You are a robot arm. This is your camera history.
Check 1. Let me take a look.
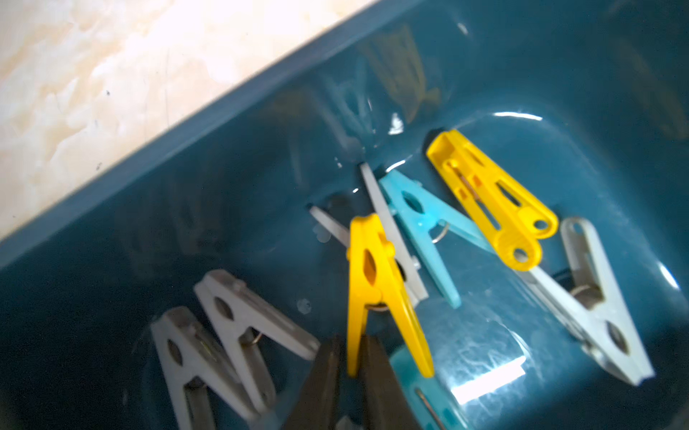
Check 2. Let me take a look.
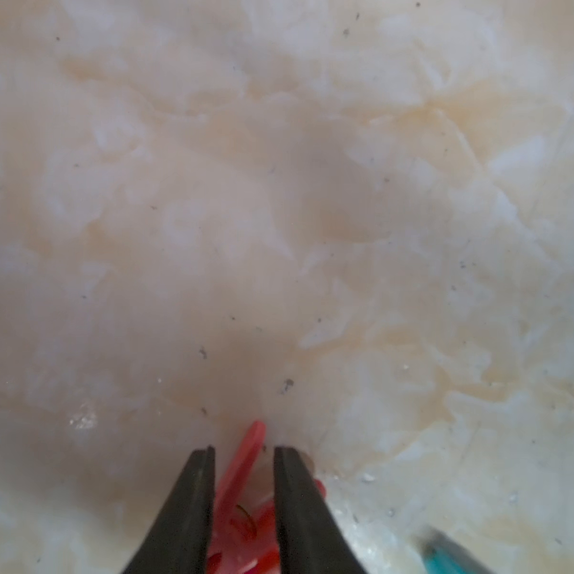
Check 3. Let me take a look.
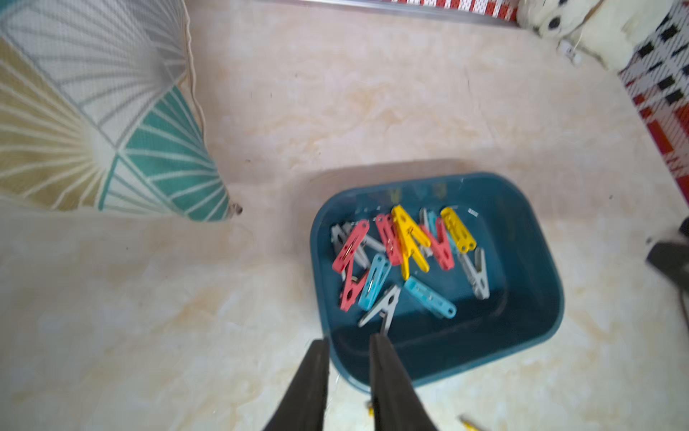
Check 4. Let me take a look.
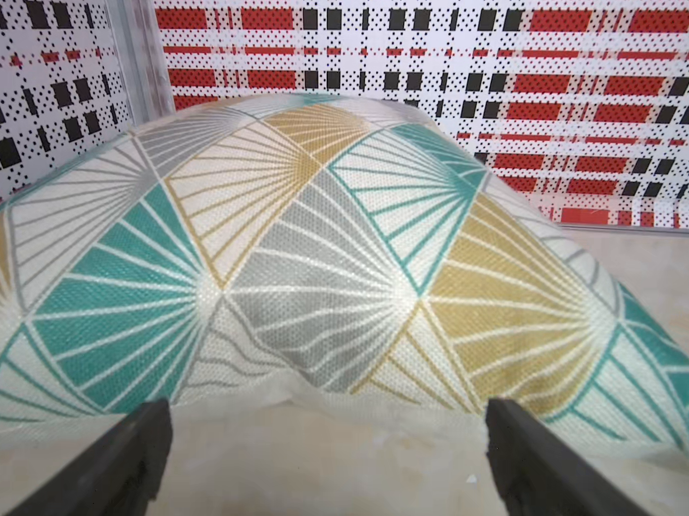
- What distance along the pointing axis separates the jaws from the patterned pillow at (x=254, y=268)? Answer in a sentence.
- The approach-axis offset between the TCP and the patterned pillow at (x=254, y=268) is 0.054 metres.
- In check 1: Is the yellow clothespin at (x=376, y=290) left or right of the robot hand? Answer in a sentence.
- With the gripper as reference, the yellow clothespin at (x=376, y=290) sits to the right.
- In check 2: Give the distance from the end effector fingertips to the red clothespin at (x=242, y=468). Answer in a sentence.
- The separation between the fingertips and the red clothespin at (x=242, y=468) measures 0.016 metres.
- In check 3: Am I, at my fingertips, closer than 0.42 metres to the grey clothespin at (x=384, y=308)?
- yes
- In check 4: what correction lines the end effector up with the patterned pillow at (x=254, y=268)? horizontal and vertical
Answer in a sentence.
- Lining the jaws up with the patterned pillow at (x=254, y=268) requires a translation of 0.028 metres left and 0.011 metres up.
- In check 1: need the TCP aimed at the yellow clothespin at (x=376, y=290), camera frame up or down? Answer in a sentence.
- In image space, the end effector points at the yellow clothespin at (x=376, y=290) after moving up.
